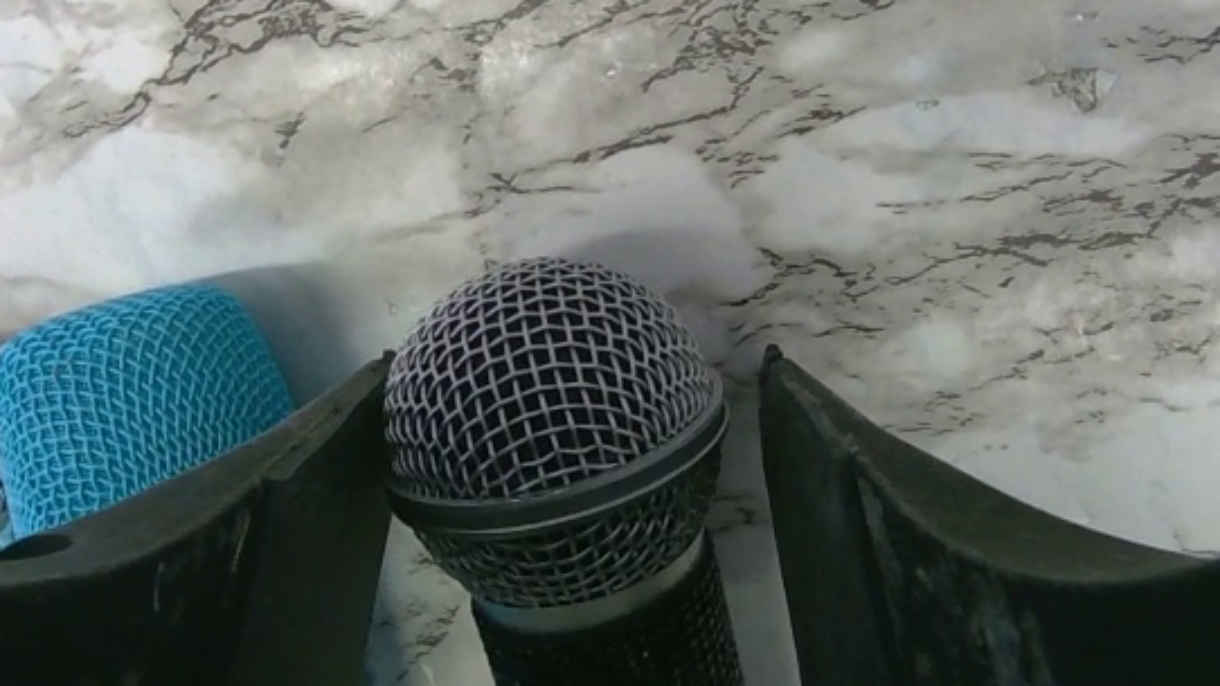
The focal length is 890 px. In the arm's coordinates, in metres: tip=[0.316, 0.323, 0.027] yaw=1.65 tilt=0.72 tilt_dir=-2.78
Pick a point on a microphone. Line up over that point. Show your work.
Microphone: at (554, 403)
Going straight down, the gripper lands at: (582, 384)
Gap right in the image ~ 0.007 m, after correcting for the viewing angle (in raw pixels, the point is left of the landing spot)
Gap up in the image ~ 0.008 m, after correcting for the viewing angle (in raw pixels, the point is below the landing spot)
Image right, in the arm's axes = (cos(yaw), sin(yaw)) = (cos(1.65), sin(1.65)) = (-0.079, 0.997)
Image up, in the arm's axes = (-sin(yaw), cos(yaw)) = (-0.997, -0.079)
Move = gap right * image right + gap up * image up = 0.007 * (-0.079, 0.997) + 0.008 * (-0.997, -0.079) = (-0.009, 0.006) m
New position = tip + move = (0.316, 0.323) + (-0.009, 0.006) = (0.307, 0.329) m
Distance to move = sqrt((-0.009)**2 + 0.006**2) = 0.011 m
Already lined up (within 0.02 m)? 0.011 < 0.02, so yes
